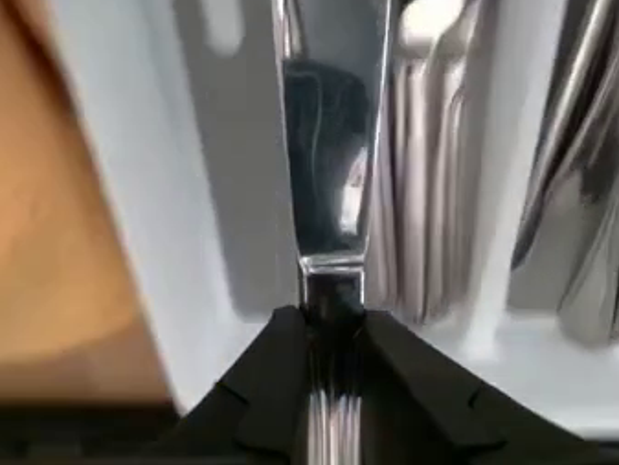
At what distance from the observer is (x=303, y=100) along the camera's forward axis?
10.3cm

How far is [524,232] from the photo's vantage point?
8.49 inches

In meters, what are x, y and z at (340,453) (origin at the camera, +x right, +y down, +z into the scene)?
(0.005, 0.039, 0.106)

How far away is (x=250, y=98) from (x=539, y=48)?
3.57 inches

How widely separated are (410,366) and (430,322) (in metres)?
0.165

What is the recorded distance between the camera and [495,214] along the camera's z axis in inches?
7.86

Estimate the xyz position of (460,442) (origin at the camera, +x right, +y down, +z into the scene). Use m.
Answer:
(0.016, 0.022, 0.064)

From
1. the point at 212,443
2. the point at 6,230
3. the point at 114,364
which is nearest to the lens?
the point at 212,443

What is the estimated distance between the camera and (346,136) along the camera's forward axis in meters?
0.103

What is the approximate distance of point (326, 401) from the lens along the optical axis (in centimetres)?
10.5

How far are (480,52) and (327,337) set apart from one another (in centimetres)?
10.7

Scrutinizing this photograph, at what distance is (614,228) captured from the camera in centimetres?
21.1

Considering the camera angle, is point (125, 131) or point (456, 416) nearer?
point (456, 416)

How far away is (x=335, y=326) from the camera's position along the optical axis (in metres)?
0.105

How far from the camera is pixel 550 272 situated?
0.231m

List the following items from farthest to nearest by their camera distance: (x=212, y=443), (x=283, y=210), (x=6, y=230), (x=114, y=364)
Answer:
(x=114, y=364)
(x=283, y=210)
(x=6, y=230)
(x=212, y=443)

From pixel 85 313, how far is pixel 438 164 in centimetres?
13.7

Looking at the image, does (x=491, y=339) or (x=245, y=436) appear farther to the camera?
(x=491, y=339)

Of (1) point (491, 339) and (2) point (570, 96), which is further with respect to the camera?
(1) point (491, 339)

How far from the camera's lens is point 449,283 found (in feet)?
0.751

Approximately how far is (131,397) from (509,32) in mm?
240

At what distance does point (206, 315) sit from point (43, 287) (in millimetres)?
70

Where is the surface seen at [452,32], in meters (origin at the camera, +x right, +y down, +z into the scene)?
(0.040, -0.056, 0.172)
